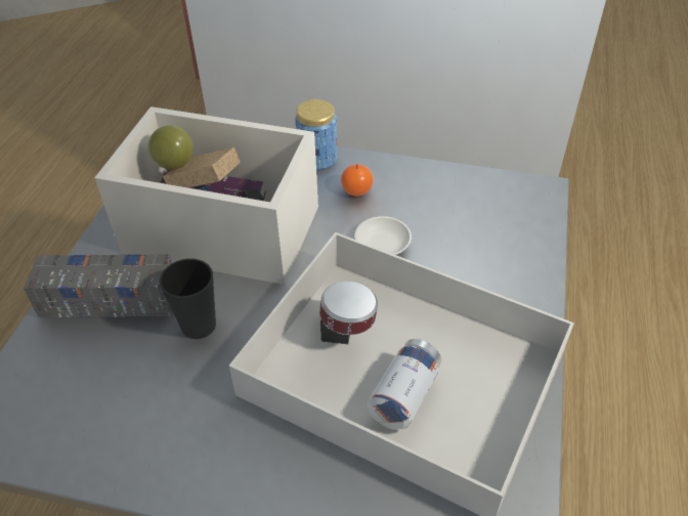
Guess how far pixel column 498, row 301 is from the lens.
About 1067 mm
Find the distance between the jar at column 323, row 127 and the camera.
About 1316 mm
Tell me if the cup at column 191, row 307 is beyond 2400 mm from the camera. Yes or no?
No
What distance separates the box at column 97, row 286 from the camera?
About 1089 mm
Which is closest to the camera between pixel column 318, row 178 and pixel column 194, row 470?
Pixel column 194, row 470
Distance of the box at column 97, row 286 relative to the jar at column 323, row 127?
About 499 mm
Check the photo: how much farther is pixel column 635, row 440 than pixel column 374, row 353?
About 618 mm
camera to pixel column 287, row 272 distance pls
About 1184 mm
